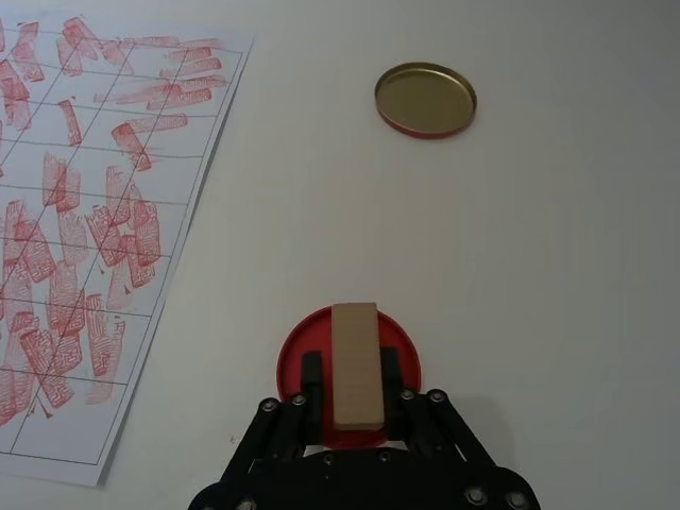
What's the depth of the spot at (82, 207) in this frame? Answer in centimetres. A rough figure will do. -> 22 centimeters.
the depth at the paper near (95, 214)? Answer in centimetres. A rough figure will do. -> 22 centimeters.
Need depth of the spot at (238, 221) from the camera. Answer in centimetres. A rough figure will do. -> 22 centimeters.
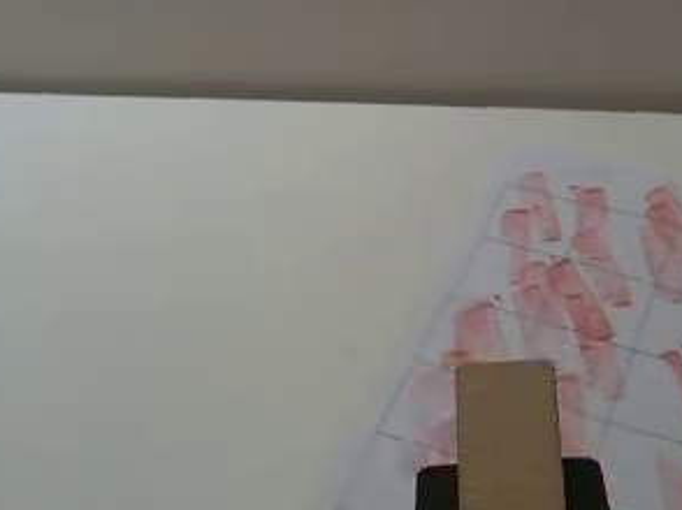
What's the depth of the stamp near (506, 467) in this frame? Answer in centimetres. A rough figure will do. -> 14 centimeters.
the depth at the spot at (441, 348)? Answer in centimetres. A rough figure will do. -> 35 centimeters.
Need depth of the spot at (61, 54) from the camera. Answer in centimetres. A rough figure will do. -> 49 centimeters.
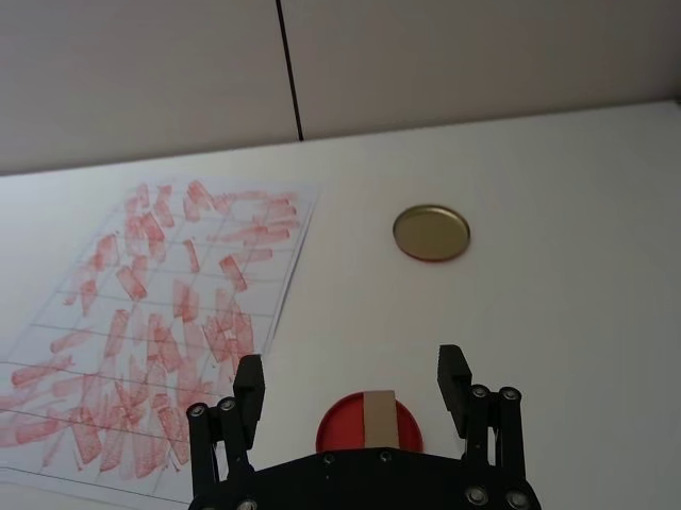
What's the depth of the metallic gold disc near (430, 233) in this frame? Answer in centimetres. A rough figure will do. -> 35 centimeters.
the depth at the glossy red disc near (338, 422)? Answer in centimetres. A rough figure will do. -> 26 centimeters.
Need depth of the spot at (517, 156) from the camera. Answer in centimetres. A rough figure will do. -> 41 centimeters.
